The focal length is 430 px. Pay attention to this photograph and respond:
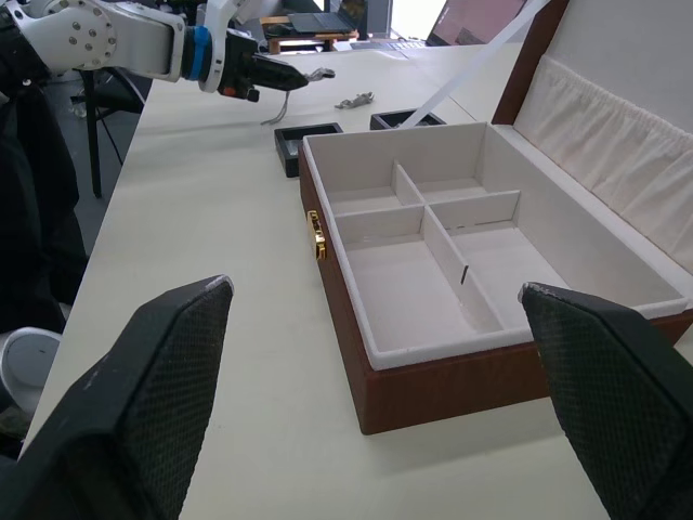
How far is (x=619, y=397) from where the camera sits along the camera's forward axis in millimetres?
68

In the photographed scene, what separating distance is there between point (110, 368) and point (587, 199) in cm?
30.3

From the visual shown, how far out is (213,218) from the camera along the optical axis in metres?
0.35

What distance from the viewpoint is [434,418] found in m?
0.22

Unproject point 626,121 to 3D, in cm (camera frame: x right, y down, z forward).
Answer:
(18.1, -9.0, 26.5)

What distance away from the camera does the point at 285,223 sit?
0.35 m

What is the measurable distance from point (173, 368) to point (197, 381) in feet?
0.04

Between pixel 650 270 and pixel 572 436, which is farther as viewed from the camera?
pixel 650 270

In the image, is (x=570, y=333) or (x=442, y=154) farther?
(x=442, y=154)

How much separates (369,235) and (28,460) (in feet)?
0.91

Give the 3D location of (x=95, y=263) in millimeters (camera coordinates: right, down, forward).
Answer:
(-185, 1, 310)

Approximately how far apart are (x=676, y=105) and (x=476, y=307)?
6.42 inches

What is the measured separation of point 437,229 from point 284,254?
11.5cm

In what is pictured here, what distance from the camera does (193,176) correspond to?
1.324 ft

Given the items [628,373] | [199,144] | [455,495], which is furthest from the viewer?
[199,144]

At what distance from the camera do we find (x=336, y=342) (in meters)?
0.26

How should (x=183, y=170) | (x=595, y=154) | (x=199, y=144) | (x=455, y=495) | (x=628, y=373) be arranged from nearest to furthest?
(x=628, y=373) < (x=455, y=495) < (x=595, y=154) < (x=183, y=170) < (x=199, y=144)

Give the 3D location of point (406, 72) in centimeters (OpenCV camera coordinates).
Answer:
(9.5, -29.3, 64.4)

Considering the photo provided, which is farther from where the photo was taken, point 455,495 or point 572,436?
point 455,495

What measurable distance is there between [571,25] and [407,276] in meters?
0.23

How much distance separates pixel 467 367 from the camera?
0.19 m

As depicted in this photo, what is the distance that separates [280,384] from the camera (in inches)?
9.27

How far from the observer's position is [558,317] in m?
0.09
